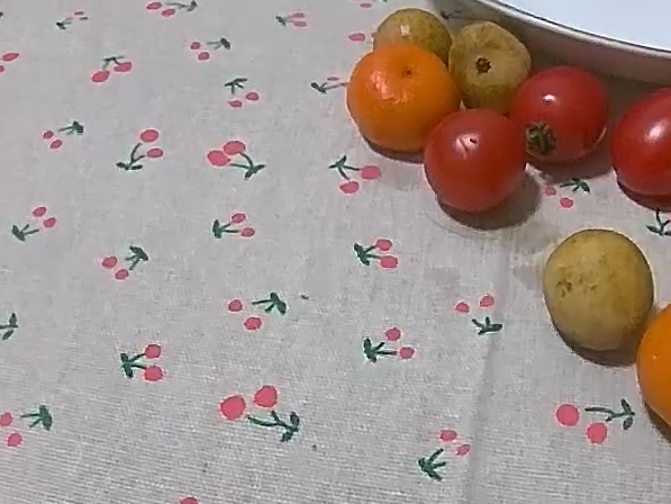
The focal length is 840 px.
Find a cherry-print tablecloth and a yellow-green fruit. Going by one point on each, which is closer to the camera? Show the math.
Cherry-print tablecloth: pixel (165, 279), depth ~ 21.8 cm
Yellow-green fruit: pixel (598, 290), depth ~ 19.4 cm
Depths: 19.4 < 21.8
Answer: yellow-green fruit
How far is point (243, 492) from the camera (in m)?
0.18
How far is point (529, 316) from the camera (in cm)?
21.4
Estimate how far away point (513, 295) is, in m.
0.22
